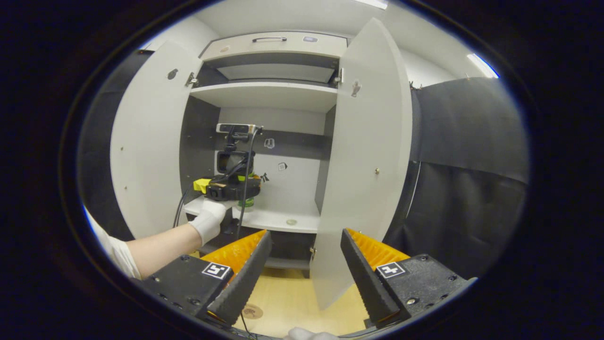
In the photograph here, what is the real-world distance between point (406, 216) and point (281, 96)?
4.312ft

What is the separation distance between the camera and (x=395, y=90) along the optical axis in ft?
0.409

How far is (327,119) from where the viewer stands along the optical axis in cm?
58.3

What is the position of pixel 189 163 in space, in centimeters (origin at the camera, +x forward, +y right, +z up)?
(43.7, -41.1, 4.4)

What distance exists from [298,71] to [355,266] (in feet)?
2.280

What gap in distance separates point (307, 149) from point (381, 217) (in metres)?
0.556

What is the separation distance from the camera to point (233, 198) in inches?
11.28

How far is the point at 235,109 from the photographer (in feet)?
1.997

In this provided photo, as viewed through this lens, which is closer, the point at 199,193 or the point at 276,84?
the point at 276,84

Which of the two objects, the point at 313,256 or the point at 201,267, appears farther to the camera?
the point at 313,256

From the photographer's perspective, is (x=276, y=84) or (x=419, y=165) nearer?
(x=276, y=84)

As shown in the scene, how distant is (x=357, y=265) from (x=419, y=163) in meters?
1.253

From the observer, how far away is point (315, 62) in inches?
15.54

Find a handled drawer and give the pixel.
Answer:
[276, 46]

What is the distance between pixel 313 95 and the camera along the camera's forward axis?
1.325ft

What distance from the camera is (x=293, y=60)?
386mm

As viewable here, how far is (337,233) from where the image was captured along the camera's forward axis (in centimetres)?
28.8

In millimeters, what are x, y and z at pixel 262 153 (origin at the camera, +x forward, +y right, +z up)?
(666, -182, 106)
